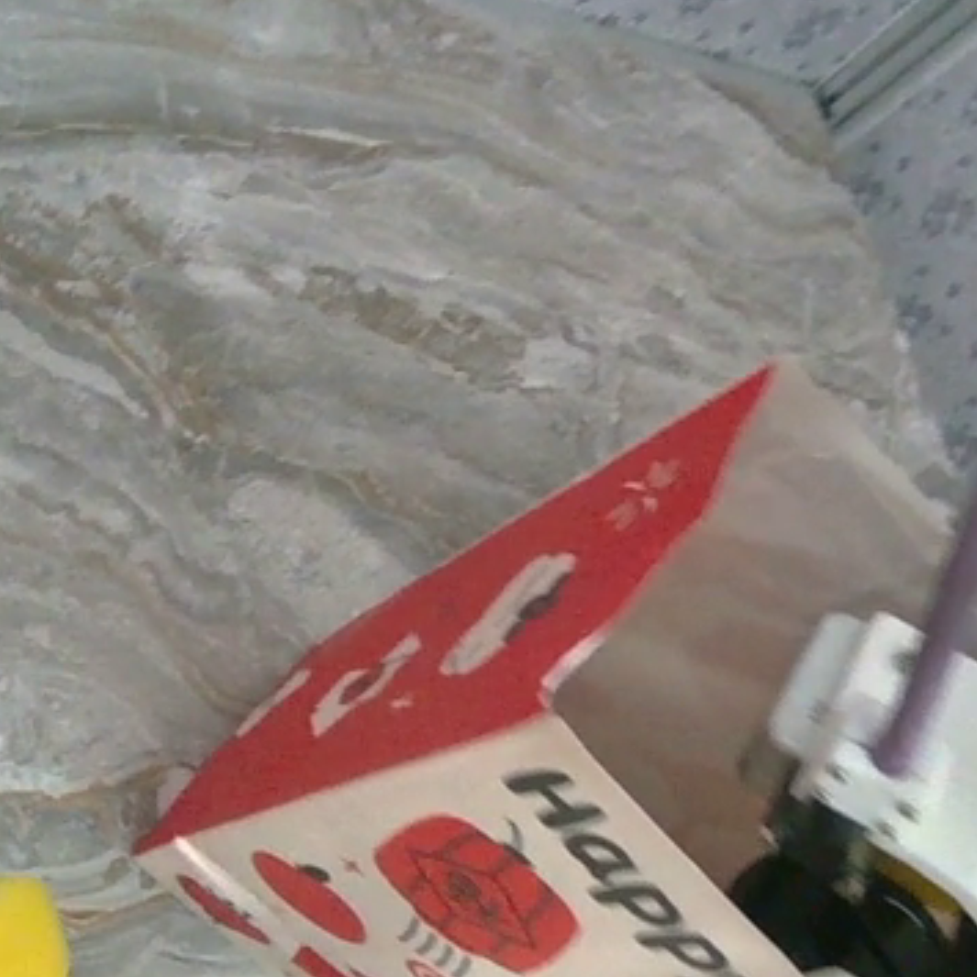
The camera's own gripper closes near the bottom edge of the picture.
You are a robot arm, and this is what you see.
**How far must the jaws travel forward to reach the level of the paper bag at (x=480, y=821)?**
Close to 99 mm.

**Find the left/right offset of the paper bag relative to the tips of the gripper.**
Maybe 23 mm left.

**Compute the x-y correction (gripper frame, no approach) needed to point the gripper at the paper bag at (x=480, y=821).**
Go 23 mm left and 72 mm down.

